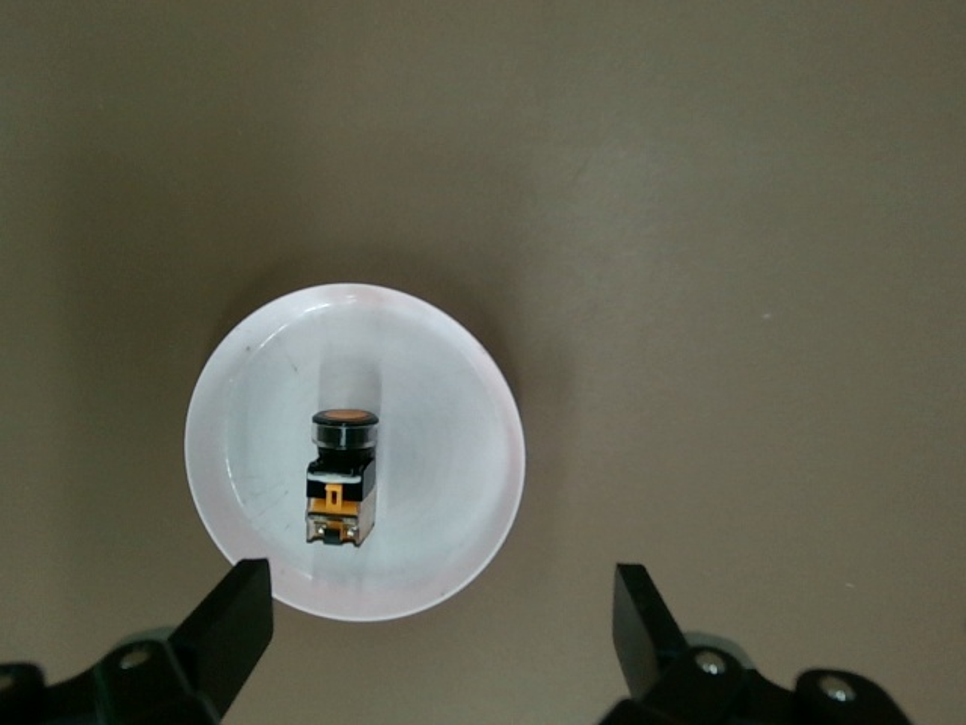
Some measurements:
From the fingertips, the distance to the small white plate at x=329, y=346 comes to 188 mm.
